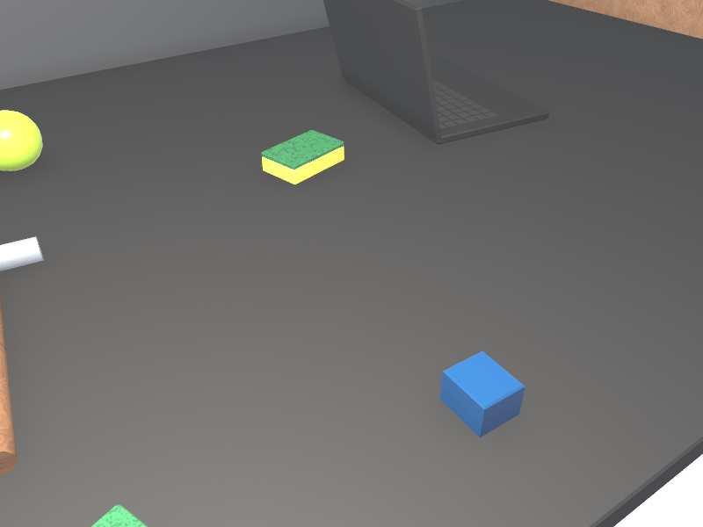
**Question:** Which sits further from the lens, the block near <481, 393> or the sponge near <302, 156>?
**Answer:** the sponge

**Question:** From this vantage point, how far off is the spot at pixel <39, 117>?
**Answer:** around 102.3 centimetres

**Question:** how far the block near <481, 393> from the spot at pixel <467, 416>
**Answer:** around 2.6 centimetres

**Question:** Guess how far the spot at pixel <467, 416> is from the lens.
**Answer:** around 49.7 centimetres

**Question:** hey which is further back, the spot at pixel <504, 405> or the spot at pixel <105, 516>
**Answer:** the spot at pixel <504, 405>

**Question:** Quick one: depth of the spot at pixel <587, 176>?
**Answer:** around 84.1 centimetres

